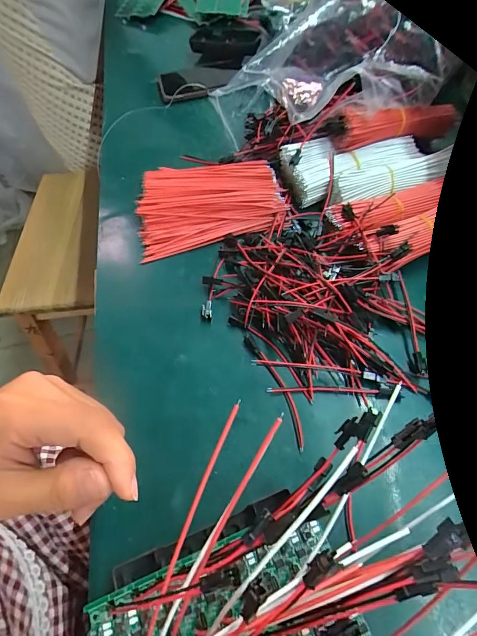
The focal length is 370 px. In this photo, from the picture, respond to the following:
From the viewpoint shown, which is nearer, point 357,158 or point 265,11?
point 357,158

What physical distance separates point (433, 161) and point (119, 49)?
0.632 meters

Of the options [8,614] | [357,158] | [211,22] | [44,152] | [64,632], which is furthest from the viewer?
[44,152]

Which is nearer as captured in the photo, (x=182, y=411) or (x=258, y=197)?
(x=182, y=411)

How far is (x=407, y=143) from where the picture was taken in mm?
400

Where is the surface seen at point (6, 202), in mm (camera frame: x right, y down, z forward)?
(-835, -413, 1333)

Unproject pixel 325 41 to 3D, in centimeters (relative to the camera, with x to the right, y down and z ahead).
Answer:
(9.7, -30.6, 41.1)

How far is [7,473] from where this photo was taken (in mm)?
176

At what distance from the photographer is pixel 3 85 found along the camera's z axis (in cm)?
107.8

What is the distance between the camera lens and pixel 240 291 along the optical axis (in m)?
0.328

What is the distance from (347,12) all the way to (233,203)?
0.763 ft

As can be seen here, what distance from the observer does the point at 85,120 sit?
777mm

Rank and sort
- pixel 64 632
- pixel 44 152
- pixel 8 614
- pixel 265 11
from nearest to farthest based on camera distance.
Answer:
pixel 8 614, pixel 64 632, pixel 265 11, pixel 44 152

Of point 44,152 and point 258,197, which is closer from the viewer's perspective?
point 258,197

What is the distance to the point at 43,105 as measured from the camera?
0.756m

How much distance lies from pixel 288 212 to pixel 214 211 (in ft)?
0.251

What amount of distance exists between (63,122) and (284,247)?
0.698 m

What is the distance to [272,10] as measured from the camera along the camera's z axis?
1.734 ft

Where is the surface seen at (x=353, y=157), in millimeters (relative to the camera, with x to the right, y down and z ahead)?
(119, -165, 384)

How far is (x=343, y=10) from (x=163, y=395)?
0.427 metres

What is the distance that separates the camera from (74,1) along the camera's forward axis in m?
0.642

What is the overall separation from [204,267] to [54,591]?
305 millimetres

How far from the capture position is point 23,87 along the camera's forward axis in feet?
2.428
